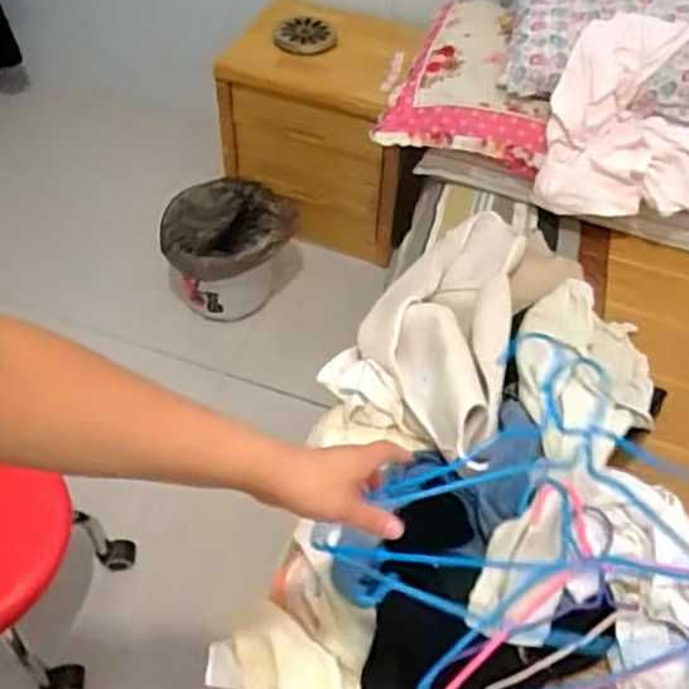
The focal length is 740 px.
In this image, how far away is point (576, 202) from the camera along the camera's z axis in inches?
54.42

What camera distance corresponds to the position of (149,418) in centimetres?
50.4

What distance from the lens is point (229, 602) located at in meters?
1.464

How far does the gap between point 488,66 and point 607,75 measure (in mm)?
251

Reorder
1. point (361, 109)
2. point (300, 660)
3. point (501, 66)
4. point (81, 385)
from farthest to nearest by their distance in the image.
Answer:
point (361, 109), point (501, 66), point (300, 660), point (81, 385)

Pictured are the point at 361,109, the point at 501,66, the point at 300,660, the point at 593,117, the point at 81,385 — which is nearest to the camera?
the point at 81,385

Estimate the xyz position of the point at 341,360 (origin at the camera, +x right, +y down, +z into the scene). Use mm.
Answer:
(-4, 23, 1242)

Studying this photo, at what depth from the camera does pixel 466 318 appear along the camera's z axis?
126.4cm

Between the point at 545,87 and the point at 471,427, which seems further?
the point at 545,87

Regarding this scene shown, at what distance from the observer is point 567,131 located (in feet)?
4.361

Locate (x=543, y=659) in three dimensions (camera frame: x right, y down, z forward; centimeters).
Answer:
(24.5, 38.2, 93.9)

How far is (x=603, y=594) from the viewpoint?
955mm

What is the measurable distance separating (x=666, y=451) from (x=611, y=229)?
464 millimetres

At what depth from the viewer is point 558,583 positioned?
0.951 m

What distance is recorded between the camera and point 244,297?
1775 millimetres

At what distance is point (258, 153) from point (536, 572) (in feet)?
4.420

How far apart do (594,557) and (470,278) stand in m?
0.501

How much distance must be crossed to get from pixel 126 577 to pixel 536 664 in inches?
32.35

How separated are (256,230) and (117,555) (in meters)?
0.724

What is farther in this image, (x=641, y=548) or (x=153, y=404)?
(x=641, y=548)

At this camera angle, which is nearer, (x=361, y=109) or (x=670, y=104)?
(x=670, y=104)

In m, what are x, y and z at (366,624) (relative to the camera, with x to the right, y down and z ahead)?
(0.029, 0.340, 0.949)

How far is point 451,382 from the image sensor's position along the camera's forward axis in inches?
43.36
